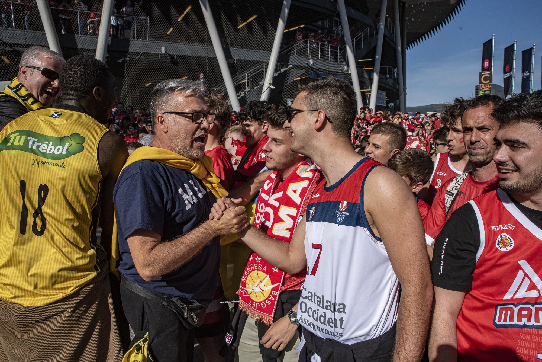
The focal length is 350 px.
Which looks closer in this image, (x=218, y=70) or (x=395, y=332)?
(x=395, y=332)

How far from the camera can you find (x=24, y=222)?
2.05 m

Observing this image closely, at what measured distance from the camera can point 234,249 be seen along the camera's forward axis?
308 cm

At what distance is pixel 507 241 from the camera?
5.14 feet

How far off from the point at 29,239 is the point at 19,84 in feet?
4.84

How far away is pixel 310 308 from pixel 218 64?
56.7 feet

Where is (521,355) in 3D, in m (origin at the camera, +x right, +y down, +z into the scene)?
(1.08, 0.75, 1.50)

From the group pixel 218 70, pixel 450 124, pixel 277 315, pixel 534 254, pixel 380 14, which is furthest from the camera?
pixel 380 14

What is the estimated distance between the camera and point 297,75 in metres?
20.1

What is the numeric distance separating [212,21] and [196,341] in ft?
49.6

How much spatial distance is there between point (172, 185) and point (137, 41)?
15.5 meters

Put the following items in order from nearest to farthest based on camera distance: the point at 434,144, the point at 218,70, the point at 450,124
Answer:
the point at 450,124, the point at 434,144, the point at 218,70

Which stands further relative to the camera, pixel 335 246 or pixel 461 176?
pixel 461 176

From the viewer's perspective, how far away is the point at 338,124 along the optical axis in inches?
78.0

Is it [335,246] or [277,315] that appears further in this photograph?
[277,315]

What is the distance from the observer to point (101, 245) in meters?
2.34

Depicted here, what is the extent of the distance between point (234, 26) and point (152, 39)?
19.8ft

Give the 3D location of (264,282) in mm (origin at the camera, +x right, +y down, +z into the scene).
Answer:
(-48, 710, 2451)

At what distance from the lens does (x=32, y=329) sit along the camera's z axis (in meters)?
2.07

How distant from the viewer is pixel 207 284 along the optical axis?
2311 millimetres

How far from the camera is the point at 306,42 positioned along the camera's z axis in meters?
21.5

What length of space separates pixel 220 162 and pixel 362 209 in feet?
5.99

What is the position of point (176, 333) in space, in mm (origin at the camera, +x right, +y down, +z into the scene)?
(-581, 934, 2146)
